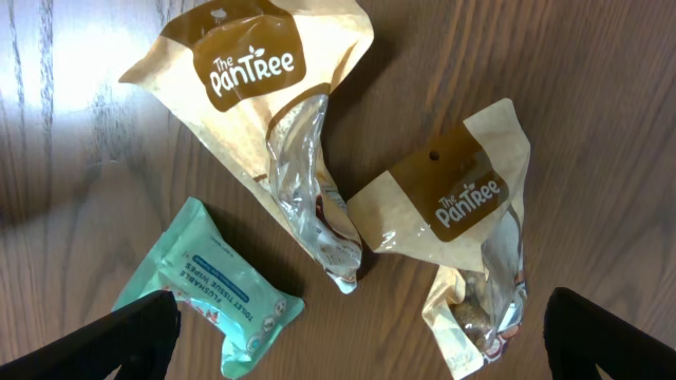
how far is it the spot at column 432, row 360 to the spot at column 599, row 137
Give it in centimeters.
Just about 25.3 cm.

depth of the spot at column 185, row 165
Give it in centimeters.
It's about 24.4 cm away.

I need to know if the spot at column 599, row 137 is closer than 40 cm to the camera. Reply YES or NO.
YES

